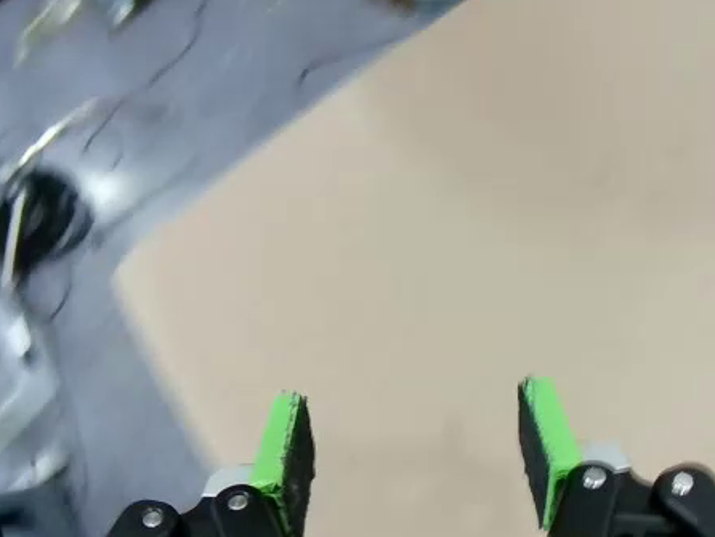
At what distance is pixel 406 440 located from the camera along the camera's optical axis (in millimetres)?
329

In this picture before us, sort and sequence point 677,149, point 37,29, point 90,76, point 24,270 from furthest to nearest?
point 37,29 > point 90,76 > point 24,270 > point 677,149

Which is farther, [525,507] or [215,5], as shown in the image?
[215,5]

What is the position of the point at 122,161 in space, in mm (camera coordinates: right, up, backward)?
(-717, 322, -1650)

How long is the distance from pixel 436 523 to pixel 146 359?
129.2cm

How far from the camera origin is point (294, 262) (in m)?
0.38

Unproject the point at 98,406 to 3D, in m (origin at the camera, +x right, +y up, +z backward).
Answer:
(-0.717, -0.381, -1.468)

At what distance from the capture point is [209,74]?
163.0 cm

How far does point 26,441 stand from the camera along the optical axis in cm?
152.8

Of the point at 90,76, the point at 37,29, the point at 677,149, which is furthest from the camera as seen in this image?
the point at 37,29

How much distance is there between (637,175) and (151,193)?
147.5 centimetres

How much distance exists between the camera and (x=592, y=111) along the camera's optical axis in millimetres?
345

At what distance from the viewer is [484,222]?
13.68 inches

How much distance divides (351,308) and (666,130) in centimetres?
23.1

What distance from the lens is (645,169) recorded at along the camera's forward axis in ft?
1.07

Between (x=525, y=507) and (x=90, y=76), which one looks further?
(x=90, y=76)

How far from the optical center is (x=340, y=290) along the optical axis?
0.36 meters

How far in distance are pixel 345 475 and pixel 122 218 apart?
145.3 centimetres

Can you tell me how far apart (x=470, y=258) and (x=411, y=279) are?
38mm

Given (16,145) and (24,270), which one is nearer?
(24,270)

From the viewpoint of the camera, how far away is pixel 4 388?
5.187ft

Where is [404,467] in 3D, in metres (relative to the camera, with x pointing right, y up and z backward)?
(0.027, -0.116, -0.326)

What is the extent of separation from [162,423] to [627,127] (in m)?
1.35
